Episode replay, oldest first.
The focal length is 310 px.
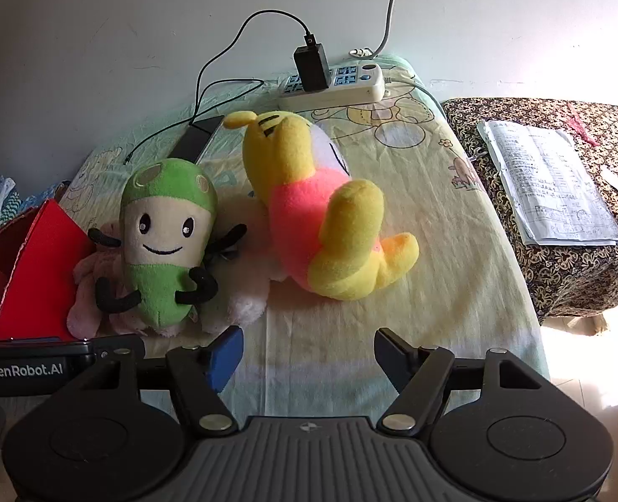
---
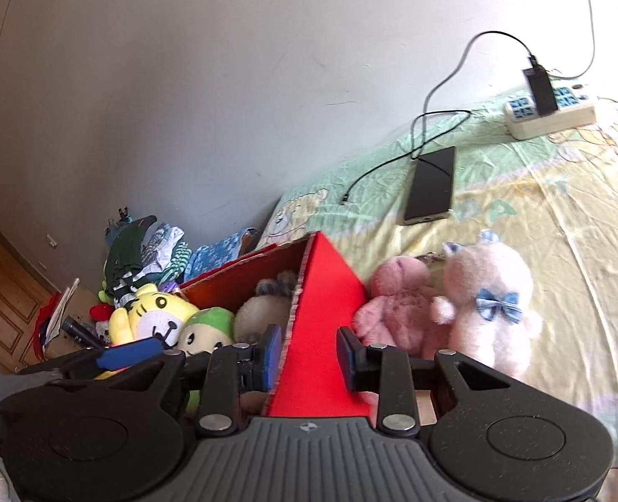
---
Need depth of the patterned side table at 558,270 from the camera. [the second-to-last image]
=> Around 14 inches
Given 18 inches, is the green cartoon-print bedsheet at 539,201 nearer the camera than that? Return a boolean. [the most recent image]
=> True
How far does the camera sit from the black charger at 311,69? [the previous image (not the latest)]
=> Around 15 inches
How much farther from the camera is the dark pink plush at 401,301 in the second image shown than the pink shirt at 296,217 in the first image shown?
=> 3 inches
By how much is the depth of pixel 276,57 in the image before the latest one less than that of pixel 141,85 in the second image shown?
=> 4 inches
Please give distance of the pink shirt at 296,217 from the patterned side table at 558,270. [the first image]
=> Around 16 inches
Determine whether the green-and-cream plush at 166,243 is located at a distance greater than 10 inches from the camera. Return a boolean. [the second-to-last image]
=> False
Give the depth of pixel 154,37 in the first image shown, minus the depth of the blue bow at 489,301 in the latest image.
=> 10 inches
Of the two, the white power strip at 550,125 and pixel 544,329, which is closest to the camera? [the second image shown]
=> Pixel 544,329
